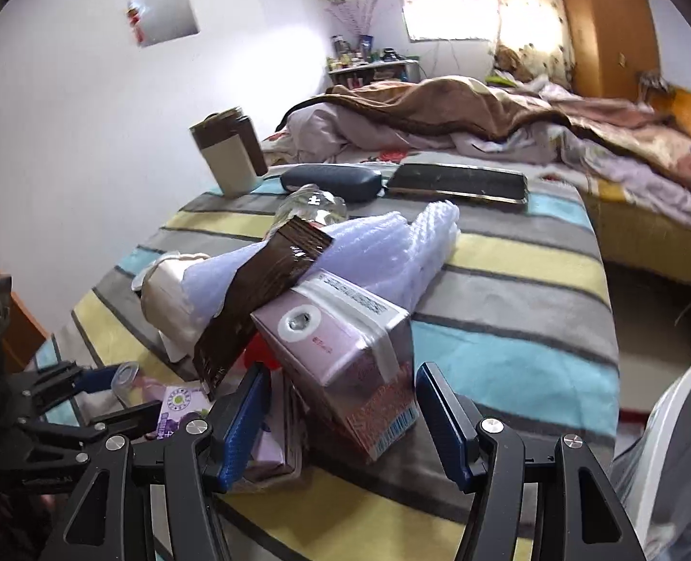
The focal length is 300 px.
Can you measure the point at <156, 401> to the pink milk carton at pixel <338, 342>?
Around 0.131 m
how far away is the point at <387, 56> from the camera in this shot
Around 2.026 m
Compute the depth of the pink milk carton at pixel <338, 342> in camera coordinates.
Around 0.087 m
